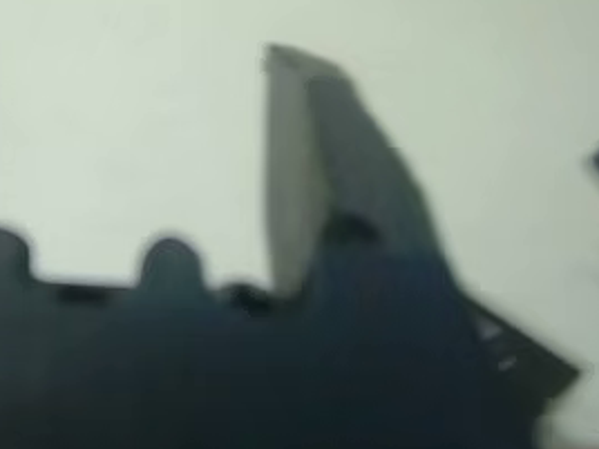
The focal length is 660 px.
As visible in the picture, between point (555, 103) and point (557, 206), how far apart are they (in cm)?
9.3

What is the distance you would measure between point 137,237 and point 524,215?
0.165 meters

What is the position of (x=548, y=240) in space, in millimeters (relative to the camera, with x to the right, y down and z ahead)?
(98, 4, 310)

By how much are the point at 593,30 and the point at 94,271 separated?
37.8cm

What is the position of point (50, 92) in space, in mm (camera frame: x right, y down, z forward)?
(-140, -73, 355)

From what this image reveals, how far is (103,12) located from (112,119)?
5.83 inches

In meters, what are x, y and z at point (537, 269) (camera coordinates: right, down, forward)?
(0.088, 0.015, 0.295)

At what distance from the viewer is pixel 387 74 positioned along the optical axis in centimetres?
40.9

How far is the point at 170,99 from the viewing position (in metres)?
0.363

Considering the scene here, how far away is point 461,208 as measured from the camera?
1.046ft

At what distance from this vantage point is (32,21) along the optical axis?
428 millimetres

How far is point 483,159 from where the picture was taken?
34.9 centimetres

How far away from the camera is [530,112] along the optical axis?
38.9cm

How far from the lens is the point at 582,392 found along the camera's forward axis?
0.831 feet

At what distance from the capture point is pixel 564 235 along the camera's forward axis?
0.313m

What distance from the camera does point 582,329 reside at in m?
0.275
